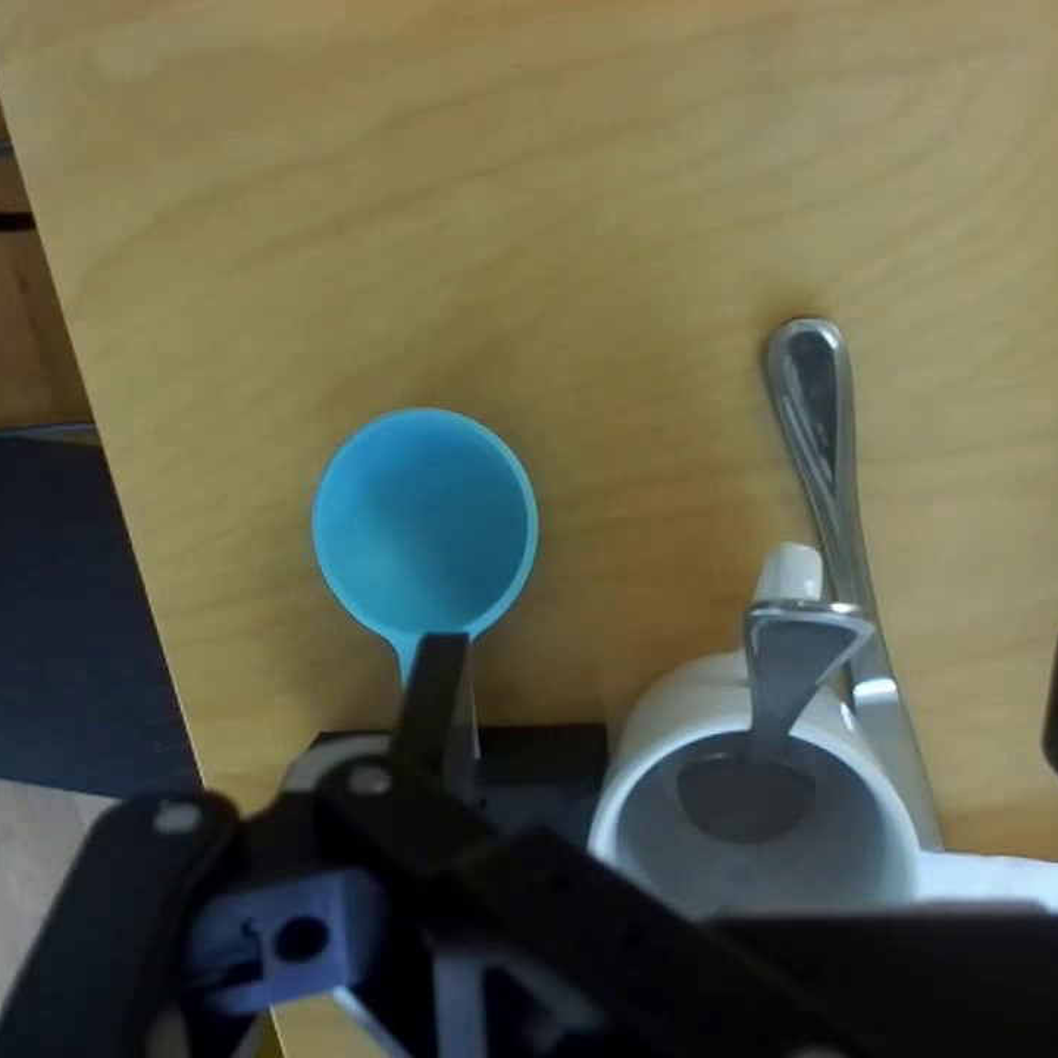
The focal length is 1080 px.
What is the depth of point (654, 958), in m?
0.082
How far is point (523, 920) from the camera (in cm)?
8.6
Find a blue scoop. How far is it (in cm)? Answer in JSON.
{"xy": [425, 522], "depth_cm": 36.6}
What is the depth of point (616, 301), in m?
0.352
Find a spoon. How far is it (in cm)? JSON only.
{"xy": [786, 669], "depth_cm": 22.1}
